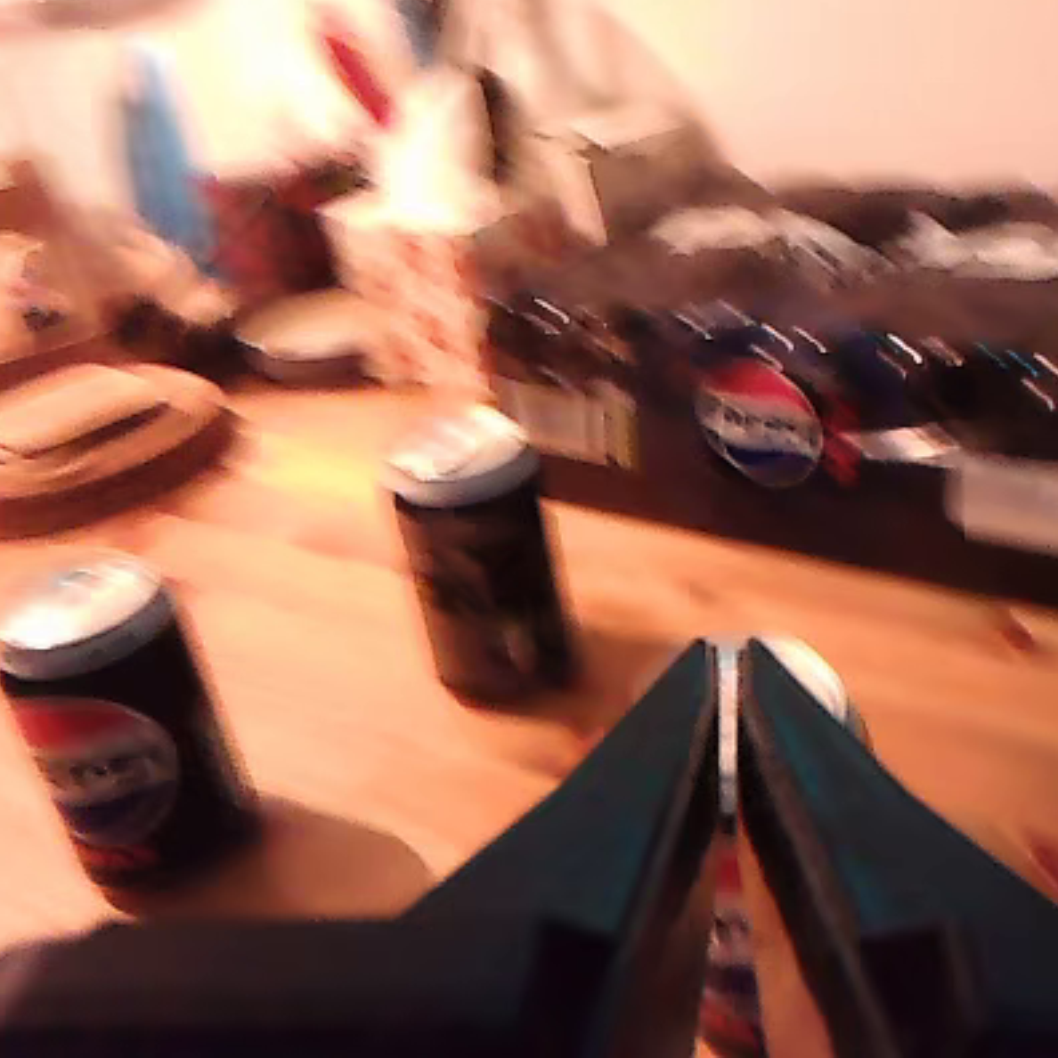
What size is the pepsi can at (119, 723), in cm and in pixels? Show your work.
Actual size ≈ 12.2 cm
Edges: (56, 571), (183, 875)
Size in pixels = sqrt((183 - 56)^2 + (875 - 571)^2) = 329 px
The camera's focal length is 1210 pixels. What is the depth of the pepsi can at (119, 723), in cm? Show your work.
Depth = focal length * actual size / size in pixels = 1210 * 12.2 / 329 = 44.9 cm
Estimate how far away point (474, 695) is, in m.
0.526
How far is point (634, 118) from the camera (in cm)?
85.4
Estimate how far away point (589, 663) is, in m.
0.550
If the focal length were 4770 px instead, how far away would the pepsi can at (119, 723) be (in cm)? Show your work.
Depth = focal length * actual size / size in pixels = 4770 * 12.2 / 329 = 176.9 cm
